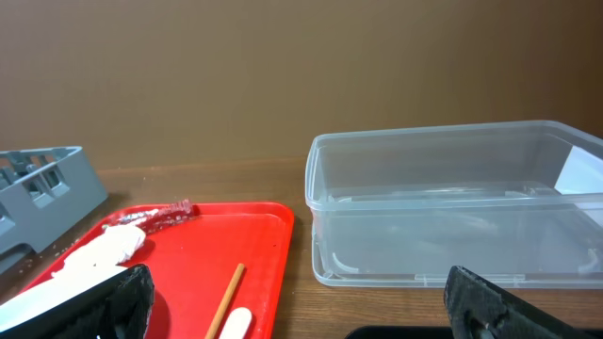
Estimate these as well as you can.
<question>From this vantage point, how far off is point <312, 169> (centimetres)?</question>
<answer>Approx. 34 centimetres.</answer>
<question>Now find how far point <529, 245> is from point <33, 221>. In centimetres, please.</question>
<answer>Approx. 61 centimetres.</answer>
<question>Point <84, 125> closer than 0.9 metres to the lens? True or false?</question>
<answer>True.</answer>
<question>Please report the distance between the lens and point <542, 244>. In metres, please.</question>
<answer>Approx. 0.28 metres.</answer>
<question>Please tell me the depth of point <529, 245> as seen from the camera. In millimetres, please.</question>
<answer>Approx. 286 millimetres.</answer>
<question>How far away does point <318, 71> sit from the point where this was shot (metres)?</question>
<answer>Approx. 0.55 metres.</answer>
